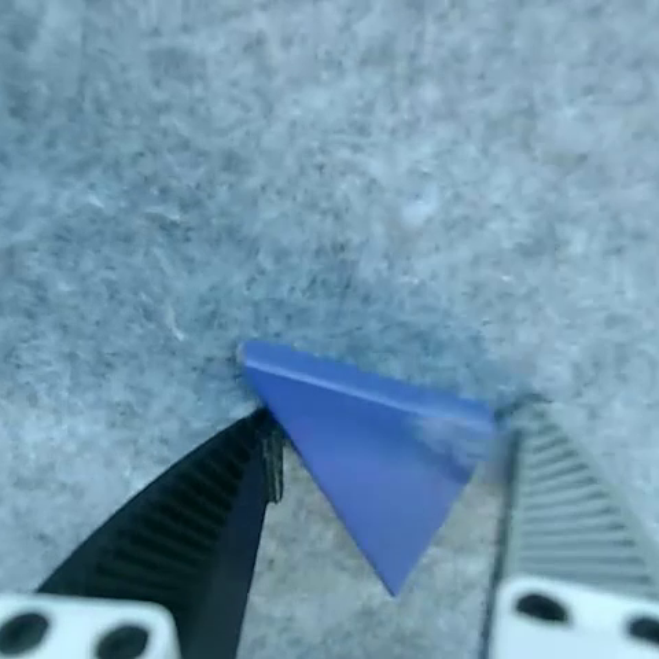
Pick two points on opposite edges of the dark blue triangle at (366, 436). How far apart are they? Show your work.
Physical size ≈ 2.8 cm
Opposite edges: (311, 474), (436, 390)
Size in the image = √((436 − 311)² + (474 − 390)²) = 151 px
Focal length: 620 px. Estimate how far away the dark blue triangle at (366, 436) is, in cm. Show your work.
Distance = focal length × physical size ÷ size in the image = 620 × 2.8 ÷ 151 = 11.5 cm
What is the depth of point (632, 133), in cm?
9.6
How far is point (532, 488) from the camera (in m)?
0.098
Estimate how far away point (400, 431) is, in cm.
11.1
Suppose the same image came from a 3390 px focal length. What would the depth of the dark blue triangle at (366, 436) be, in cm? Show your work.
Distance = focal length × physical size ÷ size in the image = 3390 × 2.8 ÷ 151 = 62.9 cm
